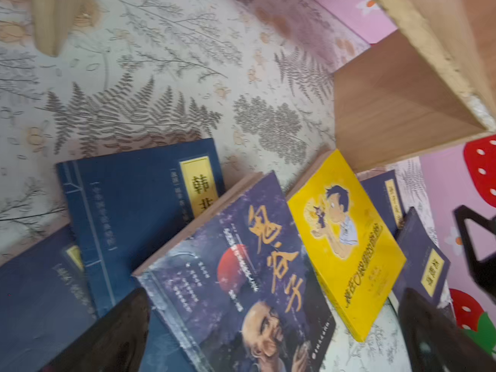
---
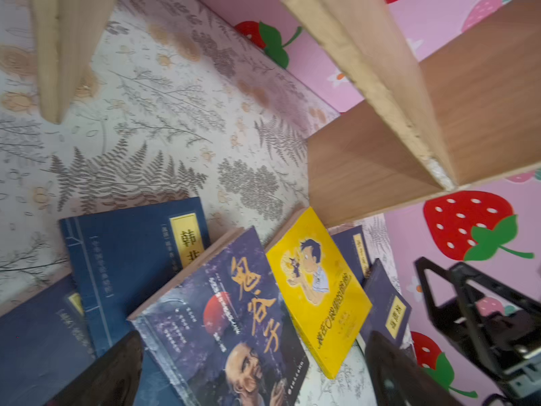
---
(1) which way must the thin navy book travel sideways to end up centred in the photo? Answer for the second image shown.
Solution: Right.
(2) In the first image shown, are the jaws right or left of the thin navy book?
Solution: Right.
